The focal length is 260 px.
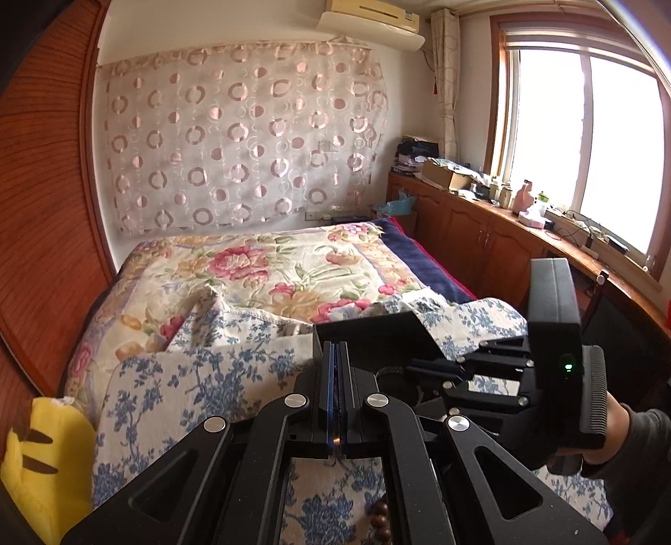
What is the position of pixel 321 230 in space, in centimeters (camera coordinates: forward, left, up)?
(139.3, 7.5, 29.9)

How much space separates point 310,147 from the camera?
71.18 inches

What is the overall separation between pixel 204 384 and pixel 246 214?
1871mm

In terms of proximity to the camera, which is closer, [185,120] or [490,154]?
[185,120]

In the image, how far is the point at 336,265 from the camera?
1097 mm

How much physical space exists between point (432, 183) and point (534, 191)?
76.4 cm

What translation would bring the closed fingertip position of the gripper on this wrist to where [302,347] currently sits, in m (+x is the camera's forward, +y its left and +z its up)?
(0.201, 0.043, -0.047)

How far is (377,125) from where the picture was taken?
184.2 cm

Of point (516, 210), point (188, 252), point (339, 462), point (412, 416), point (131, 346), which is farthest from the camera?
point (516, 210)

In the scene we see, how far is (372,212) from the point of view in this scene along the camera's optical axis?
215.2cm

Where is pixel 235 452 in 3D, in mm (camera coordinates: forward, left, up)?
(61, 30, -50)

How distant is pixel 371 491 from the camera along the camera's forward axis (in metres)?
0.179

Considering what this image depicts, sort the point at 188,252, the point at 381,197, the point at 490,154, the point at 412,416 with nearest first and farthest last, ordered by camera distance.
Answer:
the point at 412,416, the point at 188,252, the point at 490,154, the point at 381,197

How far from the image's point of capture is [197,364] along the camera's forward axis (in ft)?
0.940

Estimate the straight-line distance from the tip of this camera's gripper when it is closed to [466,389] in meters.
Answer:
0.114

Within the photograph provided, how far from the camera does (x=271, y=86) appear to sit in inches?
56.50

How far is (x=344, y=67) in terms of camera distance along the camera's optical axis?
149.2 centimetres

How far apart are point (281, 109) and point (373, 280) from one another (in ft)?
4.934

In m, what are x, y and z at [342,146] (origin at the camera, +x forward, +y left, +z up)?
(1.865, -0.056, 1.113)

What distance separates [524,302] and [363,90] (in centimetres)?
193.0

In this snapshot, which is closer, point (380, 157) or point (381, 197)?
point (380, 157)

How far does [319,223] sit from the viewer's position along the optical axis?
2173 mm

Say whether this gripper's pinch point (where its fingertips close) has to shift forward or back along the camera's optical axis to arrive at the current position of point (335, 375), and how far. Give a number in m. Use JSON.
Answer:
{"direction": "back", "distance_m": 0.029}

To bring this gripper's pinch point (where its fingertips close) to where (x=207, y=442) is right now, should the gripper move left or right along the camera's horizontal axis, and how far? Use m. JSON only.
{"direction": "left", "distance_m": 0.035}

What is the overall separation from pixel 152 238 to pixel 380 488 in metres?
2.214

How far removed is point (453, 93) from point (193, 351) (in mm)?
2376

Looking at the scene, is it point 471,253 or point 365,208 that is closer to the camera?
point 471,253
